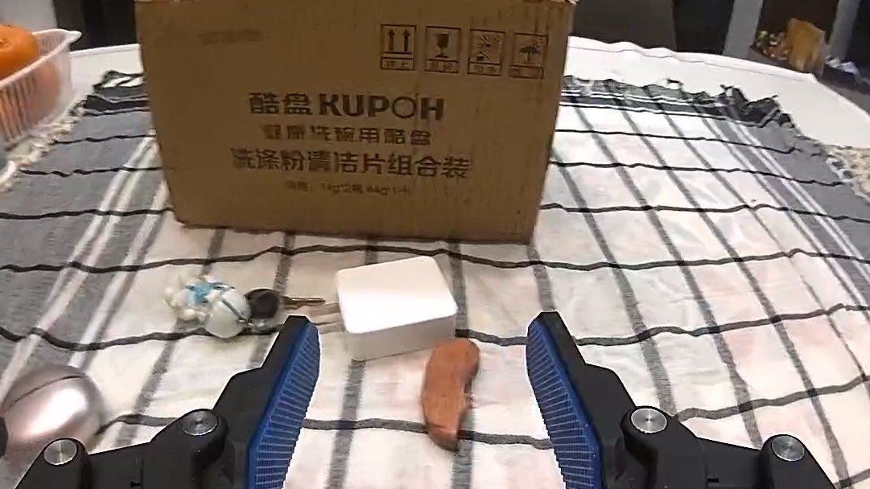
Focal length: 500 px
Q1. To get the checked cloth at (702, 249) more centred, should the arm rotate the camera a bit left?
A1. no

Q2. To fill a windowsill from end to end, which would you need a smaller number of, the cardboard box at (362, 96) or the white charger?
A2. the cardboard box

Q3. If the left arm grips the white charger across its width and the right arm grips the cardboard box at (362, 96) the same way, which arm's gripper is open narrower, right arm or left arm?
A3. left arm

